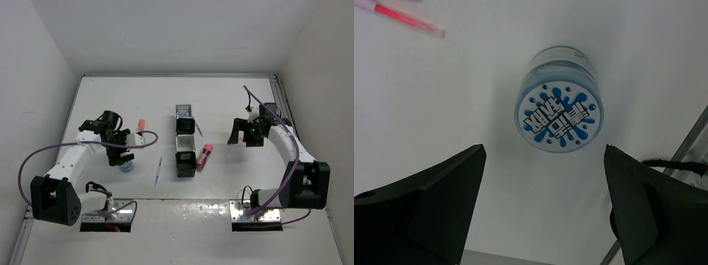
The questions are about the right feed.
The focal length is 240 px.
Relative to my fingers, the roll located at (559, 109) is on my right.
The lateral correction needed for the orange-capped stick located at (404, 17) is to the left.
